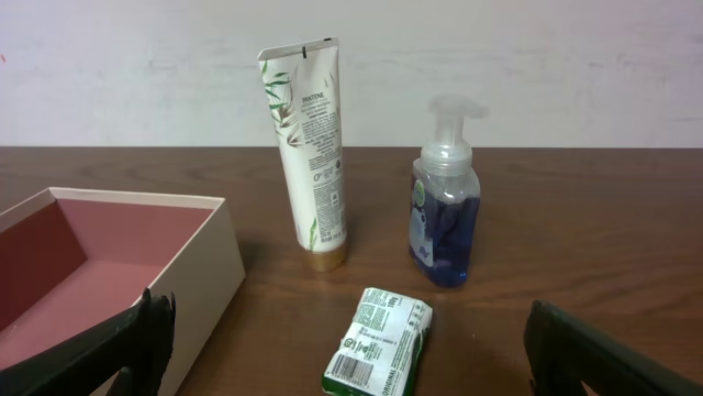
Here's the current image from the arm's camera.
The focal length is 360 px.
Do you need to move left to be aligned with the white cap at (445, 154)? Answer yes or no.
No.

What is the fingertip distance to the foam pump bottle at (445, 199)?
Around 209 mm.

What advance is still needed to bring the fingertips level with the white cap at (445, 154)?
Around 204 mm.

Left of the end effector or right of it, where's the tube at (299, 66)?
Left.

how far forward must the claw go to be level with the tube at (299, 66)
Around 214 mm.

